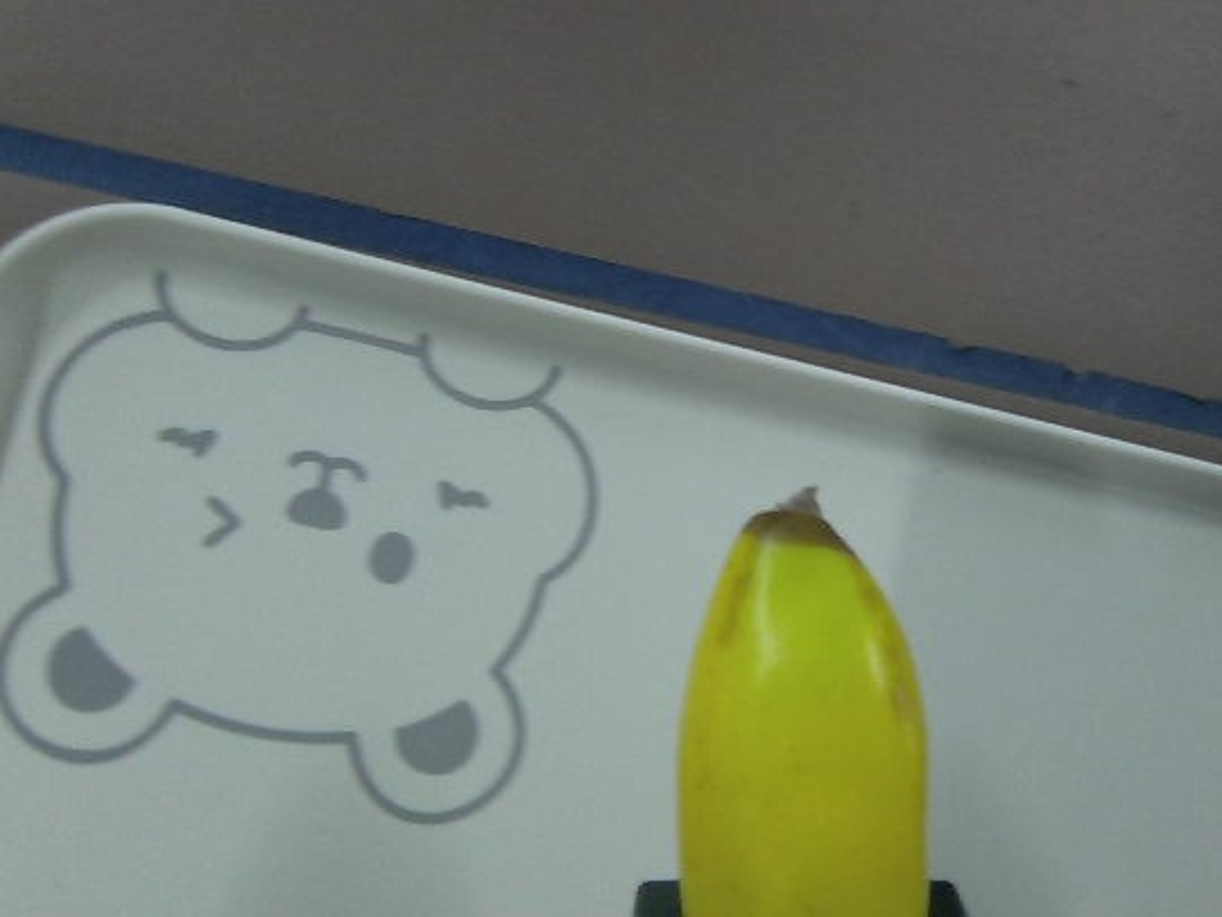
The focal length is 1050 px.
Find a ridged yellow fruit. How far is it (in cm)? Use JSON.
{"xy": [802, 741], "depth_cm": 13.1}
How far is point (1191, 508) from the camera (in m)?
0.262
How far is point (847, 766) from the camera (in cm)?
13.1
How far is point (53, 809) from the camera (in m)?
0.203
